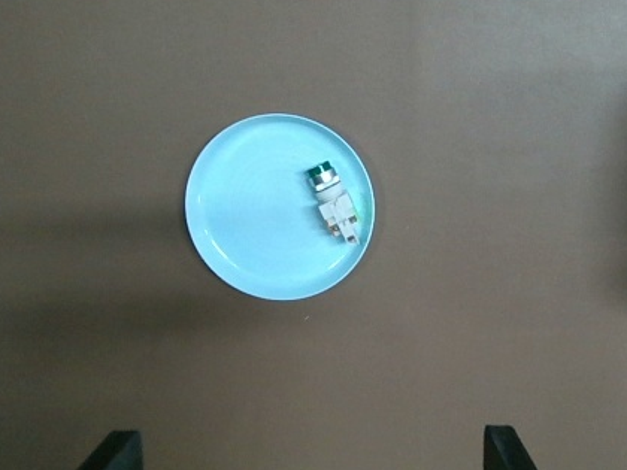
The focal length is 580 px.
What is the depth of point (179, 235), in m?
0.586
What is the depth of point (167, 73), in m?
0.554
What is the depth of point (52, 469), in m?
0.646
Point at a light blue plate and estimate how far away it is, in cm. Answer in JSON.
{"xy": [256, 224], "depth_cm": 57.8}
